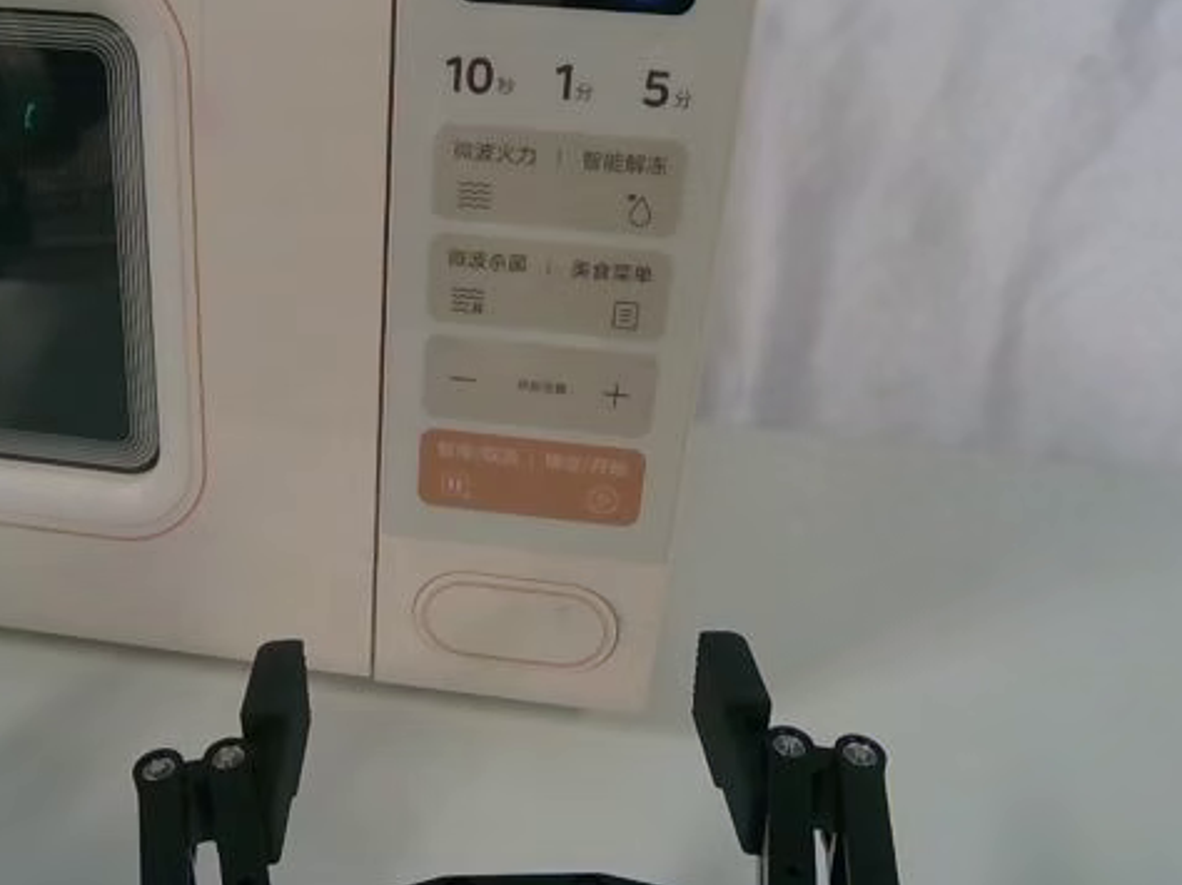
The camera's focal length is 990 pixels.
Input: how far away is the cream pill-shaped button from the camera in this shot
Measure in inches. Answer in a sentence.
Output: The camera is separated from the cream pill-shaped button by 10.8 inches.
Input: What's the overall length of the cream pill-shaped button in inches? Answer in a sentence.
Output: Based on the photo, the length of the cream pill-shaped button is estimated at 2.2 inches.
